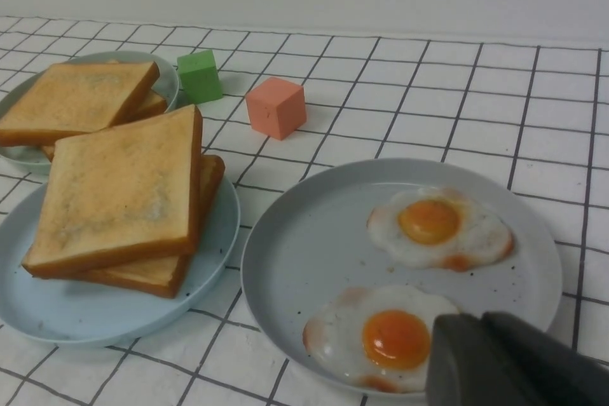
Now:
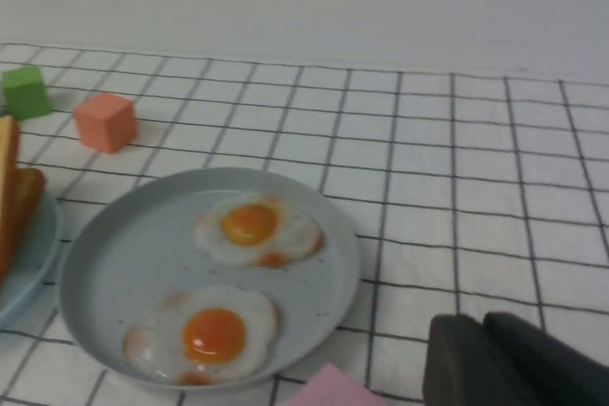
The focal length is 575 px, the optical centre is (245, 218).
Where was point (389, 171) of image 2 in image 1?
[591, 167]
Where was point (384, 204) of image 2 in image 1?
[586, 206]
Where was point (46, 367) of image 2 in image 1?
[231, 350]
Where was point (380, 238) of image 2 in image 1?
[582, 246]
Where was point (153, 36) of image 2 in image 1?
[322, 15]
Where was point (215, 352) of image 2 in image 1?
[398, 357]
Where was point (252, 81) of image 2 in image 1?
[425, 61]
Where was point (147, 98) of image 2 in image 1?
[314, 81]
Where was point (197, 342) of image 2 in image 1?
[378, 344]
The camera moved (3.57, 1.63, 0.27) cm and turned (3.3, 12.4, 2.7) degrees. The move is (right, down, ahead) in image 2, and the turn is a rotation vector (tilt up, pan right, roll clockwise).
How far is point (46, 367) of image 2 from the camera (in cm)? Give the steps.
In image 1: (231, 350)
Lens distortion: small
With the camera's turn undone = (231, 350) rotated by (-3.3, -12.4, -2.7) degrees = (110, 393)
Shift in x = 110 - 46 = 64 px
Pixels from centre = 110 - 245 = -135 px
Depth = (focal length * move right - pixels from centre * move ahead) / shift = (575 * 3.57 - (-135) * 0.27) / 64 = (2052.75 - (-36.45)) / 64 = 2089.2 / 64 = 32.6 cm
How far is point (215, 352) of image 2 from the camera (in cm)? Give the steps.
In image 1: (398, 357)
Lens distortion: small
With the camera's turn undone = (398, 357) rotated by (-3.3, -12.4, -2.7) degrees = (278, 383)
Shift in x = 278 - 215 = 63 px
Pixels from centre = 278 - 245 = 33 px
Depth = (focal length * move right - pixels from centre * move ahead) / shift = (575 * 3.57 - 33 * 0.27) / 63 = (2052.75 - 8.91) / 63 = 2043.84 / 63 = 32.4 cm
